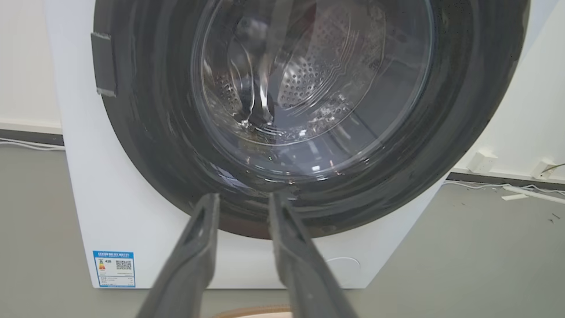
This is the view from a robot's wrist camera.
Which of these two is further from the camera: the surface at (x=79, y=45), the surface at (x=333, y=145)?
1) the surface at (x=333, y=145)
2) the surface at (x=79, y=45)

1)

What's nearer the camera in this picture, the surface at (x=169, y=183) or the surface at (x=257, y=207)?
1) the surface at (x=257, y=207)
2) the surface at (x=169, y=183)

2)

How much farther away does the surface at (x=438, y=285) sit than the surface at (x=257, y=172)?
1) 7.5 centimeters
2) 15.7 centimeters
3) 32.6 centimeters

3)

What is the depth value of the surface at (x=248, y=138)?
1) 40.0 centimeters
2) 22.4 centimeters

1)

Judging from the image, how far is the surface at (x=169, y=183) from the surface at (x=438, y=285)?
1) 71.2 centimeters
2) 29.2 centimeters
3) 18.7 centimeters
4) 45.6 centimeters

1)

